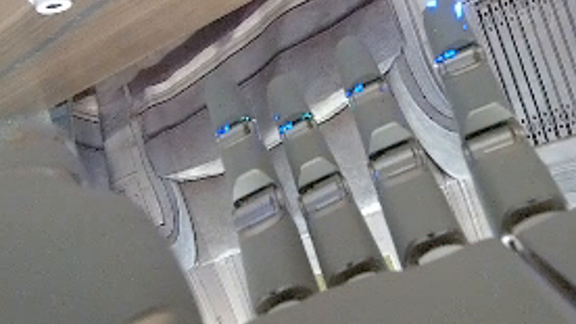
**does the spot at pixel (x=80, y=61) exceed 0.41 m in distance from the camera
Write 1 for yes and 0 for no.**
1

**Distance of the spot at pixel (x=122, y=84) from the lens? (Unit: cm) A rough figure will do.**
92 cm.

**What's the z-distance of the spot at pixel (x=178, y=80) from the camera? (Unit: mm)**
856 mm.

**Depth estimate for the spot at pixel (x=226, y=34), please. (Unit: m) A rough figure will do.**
0.78 m.

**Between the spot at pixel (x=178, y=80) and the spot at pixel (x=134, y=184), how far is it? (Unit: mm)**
232 mm.

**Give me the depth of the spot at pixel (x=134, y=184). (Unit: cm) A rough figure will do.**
95 cm.

